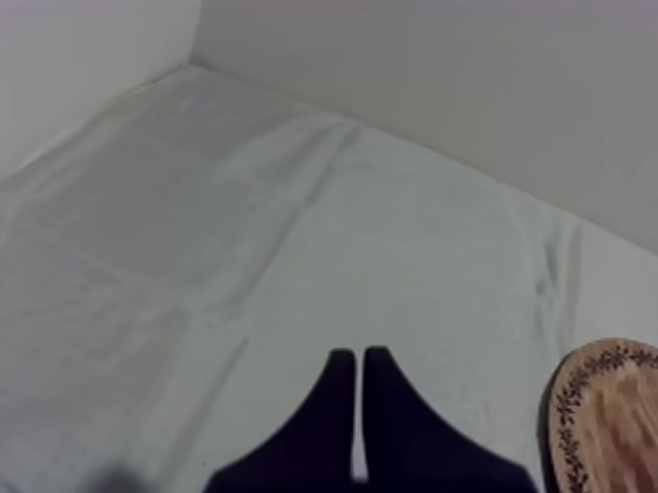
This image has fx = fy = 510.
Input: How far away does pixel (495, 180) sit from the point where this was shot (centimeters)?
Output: 60.2 centimeters.
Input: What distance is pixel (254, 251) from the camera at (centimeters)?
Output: 40.8 centimeters.
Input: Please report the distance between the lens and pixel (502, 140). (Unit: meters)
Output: 0.579 meters.
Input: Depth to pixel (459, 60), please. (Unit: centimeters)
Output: 54.9 centimeters.
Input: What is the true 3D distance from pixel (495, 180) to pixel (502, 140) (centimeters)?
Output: 5.1 centimeters.
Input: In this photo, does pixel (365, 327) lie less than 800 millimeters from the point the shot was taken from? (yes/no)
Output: Yes.
